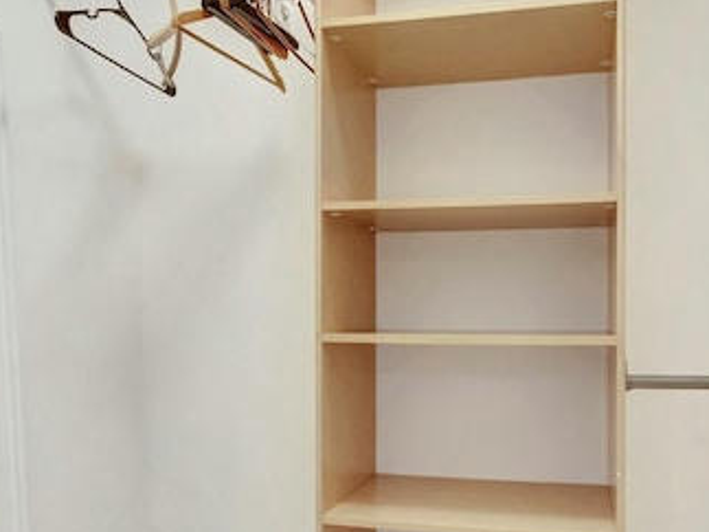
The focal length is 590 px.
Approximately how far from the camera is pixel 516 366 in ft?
4.94

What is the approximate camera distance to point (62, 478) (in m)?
1.60

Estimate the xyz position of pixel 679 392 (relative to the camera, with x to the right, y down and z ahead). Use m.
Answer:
(0.81, 0.31, 1.34)

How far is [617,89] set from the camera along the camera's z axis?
45.5 inches

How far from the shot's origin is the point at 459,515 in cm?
124

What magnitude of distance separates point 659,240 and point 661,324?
0.69 ft

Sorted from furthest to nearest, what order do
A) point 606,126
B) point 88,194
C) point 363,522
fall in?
point 88,194 > point 606,126 > point 363,522

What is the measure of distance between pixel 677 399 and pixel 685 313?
0.71 feet

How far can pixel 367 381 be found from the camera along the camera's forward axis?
1582 mm

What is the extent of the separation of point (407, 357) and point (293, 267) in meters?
0.41

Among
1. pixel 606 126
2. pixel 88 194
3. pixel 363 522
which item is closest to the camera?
pixel 363 522

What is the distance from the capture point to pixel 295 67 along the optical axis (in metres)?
1.80

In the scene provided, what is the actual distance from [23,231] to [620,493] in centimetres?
145

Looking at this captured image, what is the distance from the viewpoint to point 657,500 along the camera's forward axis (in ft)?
4.37

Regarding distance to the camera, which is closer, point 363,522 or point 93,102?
point 363,522

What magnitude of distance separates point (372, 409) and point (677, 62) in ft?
3.89

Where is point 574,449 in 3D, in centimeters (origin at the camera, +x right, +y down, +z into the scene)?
(57, 48, 143)

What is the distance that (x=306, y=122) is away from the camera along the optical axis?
1.75m

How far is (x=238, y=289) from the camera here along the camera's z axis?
1.80 meters

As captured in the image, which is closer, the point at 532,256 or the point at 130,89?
the point at 532,256

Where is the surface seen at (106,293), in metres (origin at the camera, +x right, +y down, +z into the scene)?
(-0.66, 0.09, 1.78)

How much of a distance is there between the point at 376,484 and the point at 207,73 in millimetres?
1244
